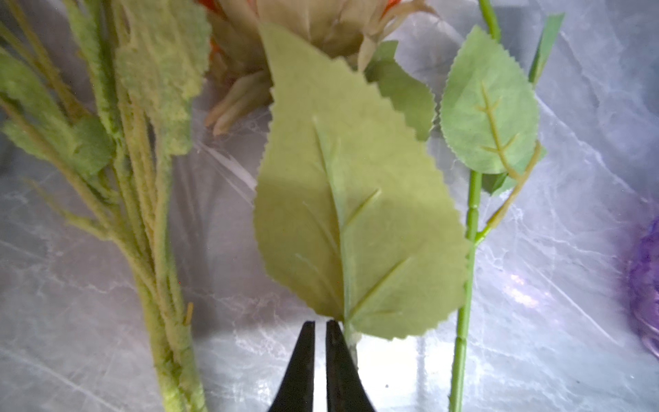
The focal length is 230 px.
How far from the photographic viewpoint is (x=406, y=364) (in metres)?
0.122

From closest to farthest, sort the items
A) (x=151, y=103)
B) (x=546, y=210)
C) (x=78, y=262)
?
(x=151, y=103)
(x=78, y=262)
(x=546, y=210)

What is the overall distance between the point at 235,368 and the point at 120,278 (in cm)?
6.9

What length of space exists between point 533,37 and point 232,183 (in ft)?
0.599

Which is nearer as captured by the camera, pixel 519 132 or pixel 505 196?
pixel 519 132

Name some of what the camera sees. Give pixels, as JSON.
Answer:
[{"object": "large green leaf", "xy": [356, 214]}]

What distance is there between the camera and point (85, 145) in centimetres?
8.9

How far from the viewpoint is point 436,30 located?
12.5cm

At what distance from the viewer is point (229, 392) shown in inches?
4.46

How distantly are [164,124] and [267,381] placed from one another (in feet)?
0.386

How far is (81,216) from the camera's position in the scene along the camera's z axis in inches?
4.20

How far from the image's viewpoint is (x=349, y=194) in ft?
0.243

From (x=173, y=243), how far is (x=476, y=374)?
17.0 centimetres

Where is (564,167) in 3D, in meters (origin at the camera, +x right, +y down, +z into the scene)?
(0.138, -0.018, 0.131)

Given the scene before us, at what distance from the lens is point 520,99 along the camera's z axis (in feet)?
0.307

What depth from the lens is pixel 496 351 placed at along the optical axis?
0.126 meters

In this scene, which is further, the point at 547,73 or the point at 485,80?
the point at 547,73

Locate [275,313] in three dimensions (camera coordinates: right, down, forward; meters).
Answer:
(-0.024, 0.052, 0.116)
